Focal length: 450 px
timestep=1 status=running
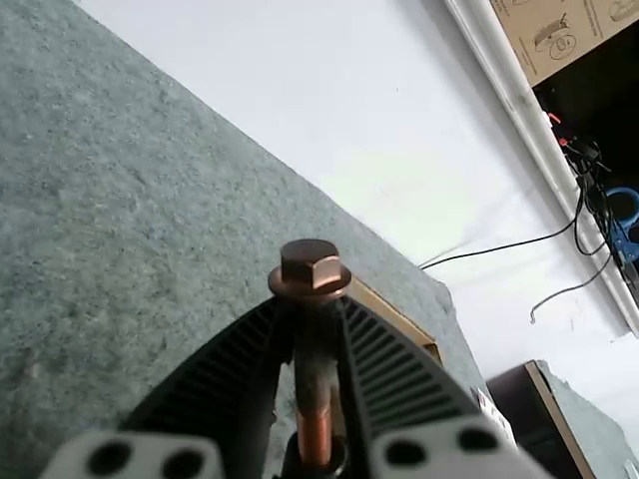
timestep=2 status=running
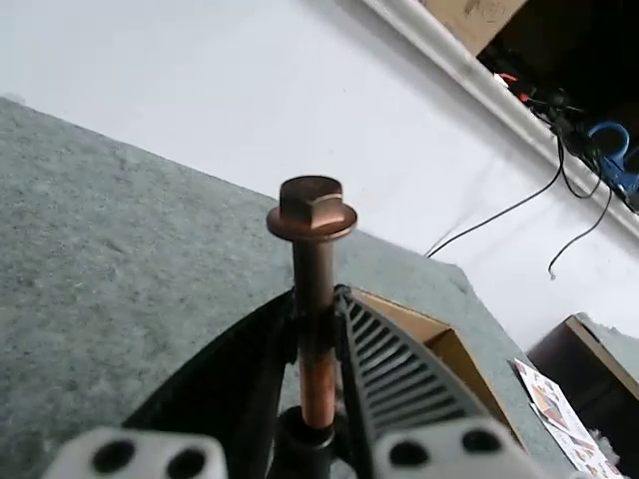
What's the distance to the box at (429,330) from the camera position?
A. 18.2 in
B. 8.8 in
A
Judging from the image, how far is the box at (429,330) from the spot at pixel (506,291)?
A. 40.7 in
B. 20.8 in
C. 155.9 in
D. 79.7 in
B
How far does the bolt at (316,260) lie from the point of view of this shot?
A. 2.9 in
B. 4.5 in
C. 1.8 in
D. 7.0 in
B
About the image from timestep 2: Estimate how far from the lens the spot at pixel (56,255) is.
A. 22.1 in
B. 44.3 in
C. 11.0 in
C
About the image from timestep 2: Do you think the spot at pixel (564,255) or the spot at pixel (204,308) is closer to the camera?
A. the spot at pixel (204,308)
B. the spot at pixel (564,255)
A
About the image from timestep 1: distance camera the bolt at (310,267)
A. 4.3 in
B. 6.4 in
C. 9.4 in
A
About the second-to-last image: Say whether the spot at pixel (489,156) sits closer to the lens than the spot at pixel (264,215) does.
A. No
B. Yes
A
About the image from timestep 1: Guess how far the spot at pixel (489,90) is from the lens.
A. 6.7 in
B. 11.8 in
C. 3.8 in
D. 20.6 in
D
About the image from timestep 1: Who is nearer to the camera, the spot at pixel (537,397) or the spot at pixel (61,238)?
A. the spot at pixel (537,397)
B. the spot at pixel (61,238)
B
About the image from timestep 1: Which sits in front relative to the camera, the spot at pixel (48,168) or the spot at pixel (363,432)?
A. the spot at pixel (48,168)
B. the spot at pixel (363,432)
B
